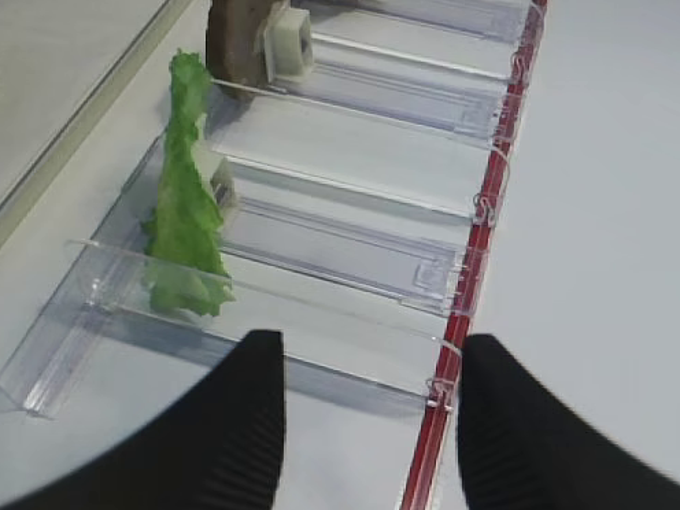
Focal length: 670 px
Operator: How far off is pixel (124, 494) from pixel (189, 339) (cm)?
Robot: 25.3
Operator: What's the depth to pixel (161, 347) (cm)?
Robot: 31.5
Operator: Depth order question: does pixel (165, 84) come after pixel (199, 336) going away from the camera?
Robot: yes
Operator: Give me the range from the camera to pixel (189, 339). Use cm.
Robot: 31.7
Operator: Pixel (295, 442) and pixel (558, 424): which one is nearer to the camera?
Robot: pixel (558, 424)
